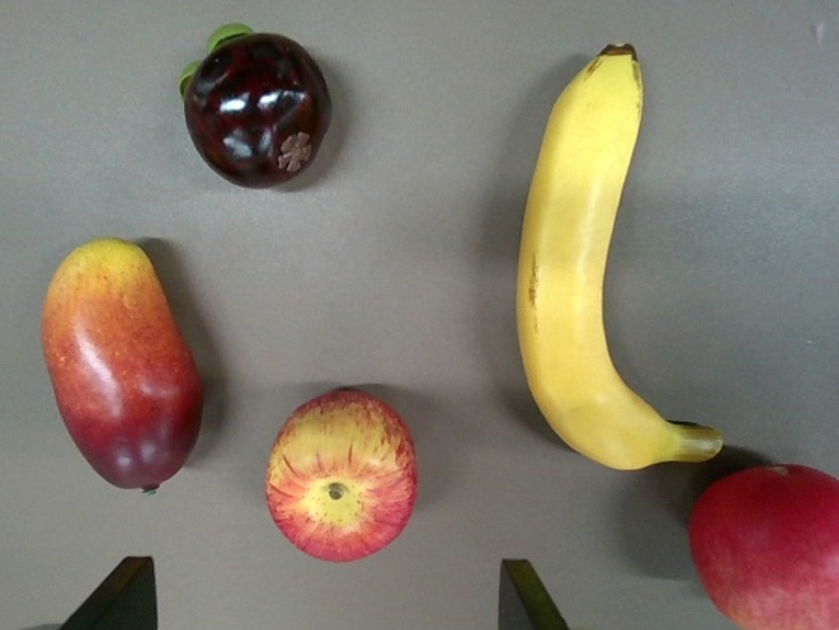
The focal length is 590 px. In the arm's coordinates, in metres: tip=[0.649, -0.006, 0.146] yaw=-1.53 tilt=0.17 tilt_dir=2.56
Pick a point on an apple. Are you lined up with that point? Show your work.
Apple: pixel (340, 479)
Going straight down, the gripper lands at: (359, 470)
Error right in the image ≈ -0.008 m
Error up in the image ≈ -0.006 m
Image right, in the arm's axes = (cos(yaw), sin(yaw)) = (cos(-1.53), sin(-1.53)) = (0.041, -0.999)
Image up, in the arm's axes = (-sin(yaw), cos(yaw)) = (0.999, 0.041)
Move = error right * image right + error up * image up = -0.008 * (0.041, -0.999) + (-0.006) * (0.999, 0.041) = (-0.006, 0.008) m
New position = tip + move = (0.649, -0.006) + (-0.006, 0.008) = (0.643, 0.002) m
Distance to move = sqrt((-0.006)^2 + 0.008^2) = 0.010 m
Lined up (within 0.02 m)? 0.010 < 0.02, so yes
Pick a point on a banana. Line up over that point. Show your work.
Banana: pixel (602, 419)
Going straight down, the gripper lands at: (359, 470)
Error right in the image ≈ 0.106 m
Error up in the image ≈ 0.015 m
Image right, in the arm's axes = (cos(yaw), sin(yaw)) = (cos(-1.53), sin(-1.53)) = (0.041, -0.999)
Image up, in the arm's axes = (-sin(yaw), cos(yaw)) = (0.999, 0.041)
Move = error right * image right + error up * image up = 0.106 * (0.041, -0.999) + 0.015 * (0.999, 0.041) = (0.019, -0.105) m
New position = tip + move = (0.649, -0.006) + (0.019, -0.105) = (0.668, -0.111) m
Distance to move = sqrt(0.019^2 + (-0.105)^2) = 0.107 m
Lined up already (within 0.02 m)? 0.107 >= 0.02, so no
